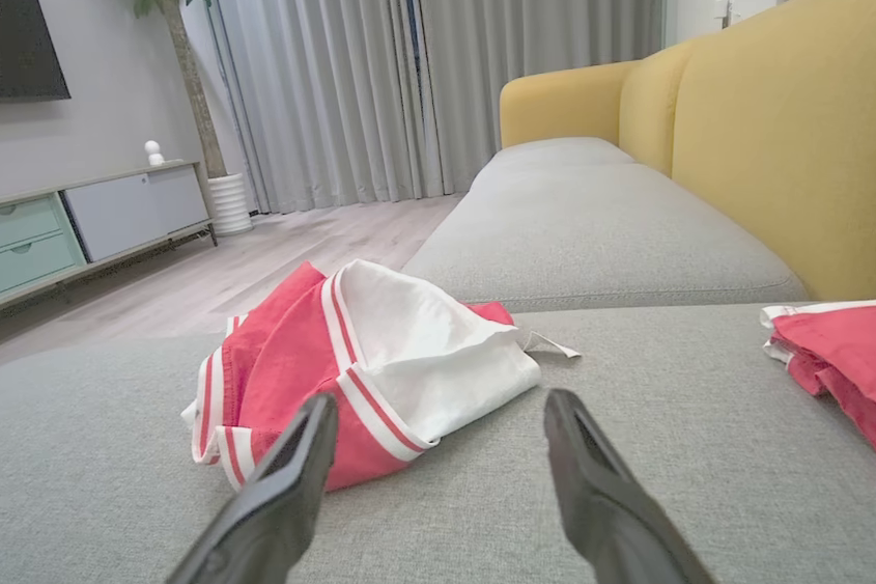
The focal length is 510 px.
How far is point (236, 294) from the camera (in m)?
2.10
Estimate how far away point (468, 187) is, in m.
3.71
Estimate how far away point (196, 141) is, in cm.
341.4
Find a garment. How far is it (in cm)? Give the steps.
Position in the image: (362, 334)
Edges: (200, 462), (455, 301)
Size in pixels = √((455 - 200)² + (462 - 301)²) = 302 px
Physical size ≈ 17.5 cm
Depth = focal length · physical size / size in pixels = 510 · 17.5 / 302 = 29.6 cm
